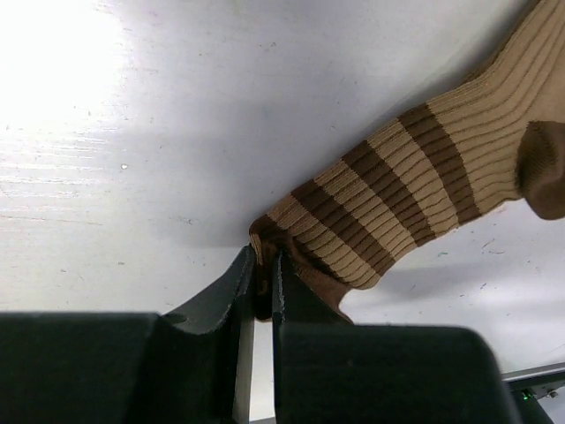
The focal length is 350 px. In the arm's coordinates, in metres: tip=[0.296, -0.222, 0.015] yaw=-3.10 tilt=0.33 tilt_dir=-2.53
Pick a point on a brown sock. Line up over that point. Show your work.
Brown sock: pixel (481, 146)
Going straight down, the gripper lands at: (262, 241)
Offset right in the image ≈ 0.089 m
Offset up in the image ≈ 0.042 m
Image right, in the arm's axes = (cos(yaw), sin(yaw)) = (cos(-3.10), sin(-3.10)) = (-0.999, -0.042)
Image up, in the arm's axes = (-sin(yaw), cos(yaw)) = (0.042, -0.999)
Move = offset right × image right + offset up × image up = 0.089 × (-0.999, -0.042) + 0.042 × (0.042, -0.999) = (-0.087, -0.046) m
New position = tip + move = (0.296, -0.222) + (-0.087, -0.046) = (0.209, -0.268) m
Length of the move = √((-0.087)² + (-0.046)²) = 0.098 m
Lined up before the move (within 0.02 m)? 0.098 ≥ 0.02, so no
